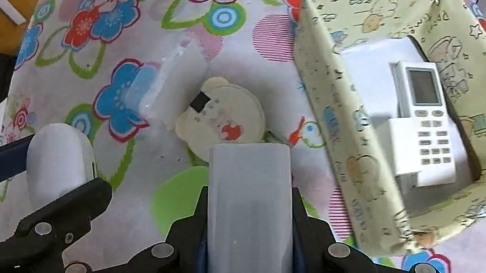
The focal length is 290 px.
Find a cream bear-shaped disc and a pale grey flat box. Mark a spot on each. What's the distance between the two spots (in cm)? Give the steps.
Cream bear-shaped disc: pixel (224, 122), depth ≈ 25.4 cm
Pale grey flat box: pixel (250, 233), depth ≈ 8.2 cm
Gap across the image ≈ 4.2 cm
Depth gap = 25.4 − 8.2 = 17.2 cm
Straight-line distance = √(gap across the image² + depth gap²) = √(4.2² + 17.2²) = 17.7 cm
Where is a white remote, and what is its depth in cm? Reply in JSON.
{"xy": [429, 122], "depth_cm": 22.4}
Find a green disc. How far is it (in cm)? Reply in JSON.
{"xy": [177, 201], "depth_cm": 23.9}
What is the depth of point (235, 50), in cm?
29.5
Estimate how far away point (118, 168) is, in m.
0.260
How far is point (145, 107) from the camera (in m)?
0.222
